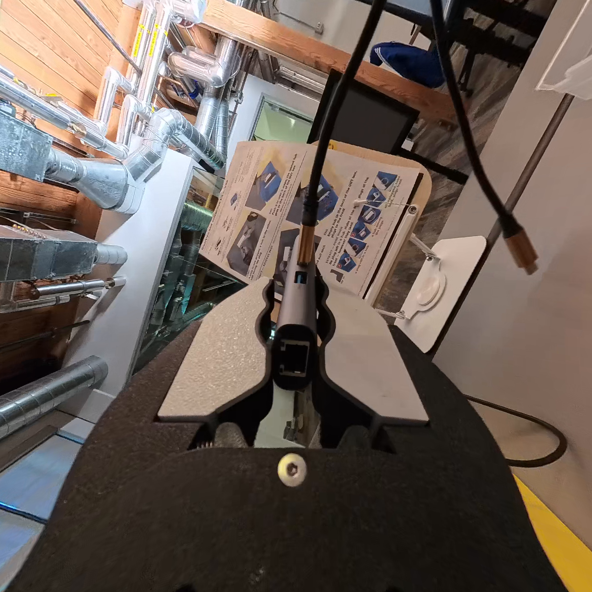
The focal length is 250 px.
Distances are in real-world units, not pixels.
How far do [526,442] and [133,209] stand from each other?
3.206 meters

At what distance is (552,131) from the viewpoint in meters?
0.360

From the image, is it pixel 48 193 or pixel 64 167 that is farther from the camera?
pixel 48 193

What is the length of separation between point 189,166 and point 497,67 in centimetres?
297.2

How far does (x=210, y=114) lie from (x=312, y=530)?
3.899 m

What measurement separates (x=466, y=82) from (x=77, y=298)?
15.678 ft

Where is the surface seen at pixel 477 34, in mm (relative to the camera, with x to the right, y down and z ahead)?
(993, -1433, 1362)

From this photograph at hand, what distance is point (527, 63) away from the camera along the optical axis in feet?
1.598

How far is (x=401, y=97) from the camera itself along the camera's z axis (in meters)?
2.422

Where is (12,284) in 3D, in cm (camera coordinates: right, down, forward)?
(-214.9, -8.5, 188.3)

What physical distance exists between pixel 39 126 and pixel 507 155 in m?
3.205

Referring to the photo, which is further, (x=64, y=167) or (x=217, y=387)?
(x=64, y=167)

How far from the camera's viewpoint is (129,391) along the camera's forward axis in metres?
0.068

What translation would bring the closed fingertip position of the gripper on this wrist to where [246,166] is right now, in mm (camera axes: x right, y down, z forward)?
(-108, -276, 401)

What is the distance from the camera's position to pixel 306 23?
158.23 inches

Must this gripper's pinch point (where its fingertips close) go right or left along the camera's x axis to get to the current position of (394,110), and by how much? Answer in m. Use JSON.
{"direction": "right", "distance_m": 0.318}

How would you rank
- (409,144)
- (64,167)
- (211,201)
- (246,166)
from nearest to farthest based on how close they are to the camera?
(246,166), (64,167), (409,144), (211,201)

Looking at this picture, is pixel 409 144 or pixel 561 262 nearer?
pixel 561 262

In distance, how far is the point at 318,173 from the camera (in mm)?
105

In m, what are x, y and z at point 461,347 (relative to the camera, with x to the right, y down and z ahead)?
(0.243, 0.075, 0.364)

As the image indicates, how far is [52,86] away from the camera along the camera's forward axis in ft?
6.843

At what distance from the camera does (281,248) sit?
1.541 ft

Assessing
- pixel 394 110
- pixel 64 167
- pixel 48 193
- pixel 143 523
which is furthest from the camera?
pixel 48 193

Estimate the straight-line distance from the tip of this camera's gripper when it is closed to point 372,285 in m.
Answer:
0.286

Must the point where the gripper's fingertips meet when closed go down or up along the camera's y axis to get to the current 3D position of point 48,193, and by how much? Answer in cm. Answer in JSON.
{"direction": "up", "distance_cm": 97.7}

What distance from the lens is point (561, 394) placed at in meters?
0.227

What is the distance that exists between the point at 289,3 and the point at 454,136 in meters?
3.827
